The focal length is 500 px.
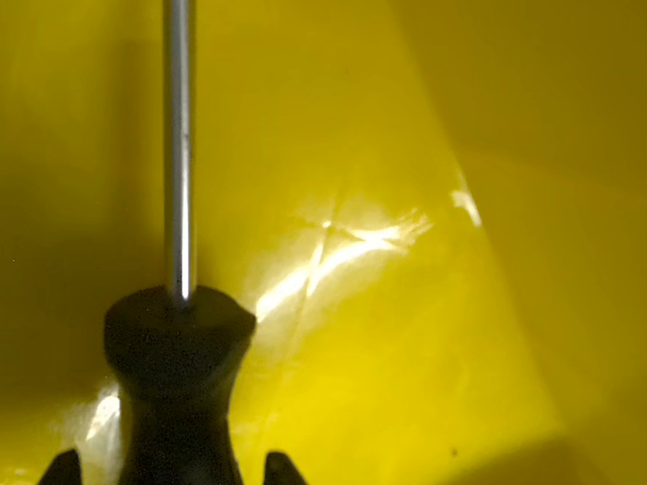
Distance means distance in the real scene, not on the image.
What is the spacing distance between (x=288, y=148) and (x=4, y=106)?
0.193ft

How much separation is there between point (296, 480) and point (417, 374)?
5.1 cm

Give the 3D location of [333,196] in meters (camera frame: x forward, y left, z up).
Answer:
(0.112, -0.001, 0.010)

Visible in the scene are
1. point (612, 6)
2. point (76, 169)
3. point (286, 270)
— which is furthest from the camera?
point (286, 270)

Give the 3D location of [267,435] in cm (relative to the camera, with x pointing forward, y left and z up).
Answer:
(12.3, 1.5, -4.3)

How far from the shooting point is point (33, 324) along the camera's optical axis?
0.098 m

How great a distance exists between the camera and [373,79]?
10.7cm

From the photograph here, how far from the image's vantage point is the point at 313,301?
11.7 cm

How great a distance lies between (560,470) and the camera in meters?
0.150

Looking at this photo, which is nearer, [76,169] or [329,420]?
[76,169]

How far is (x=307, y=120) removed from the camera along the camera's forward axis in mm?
106

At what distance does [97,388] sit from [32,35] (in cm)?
7.3

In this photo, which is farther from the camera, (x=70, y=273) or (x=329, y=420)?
(x=329, y=420)

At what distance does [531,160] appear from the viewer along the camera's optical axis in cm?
9.7

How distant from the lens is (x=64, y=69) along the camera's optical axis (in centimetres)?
8.7

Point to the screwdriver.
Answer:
(177, 399)

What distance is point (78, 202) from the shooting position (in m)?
0.094

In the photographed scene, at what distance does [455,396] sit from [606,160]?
0.225 ft
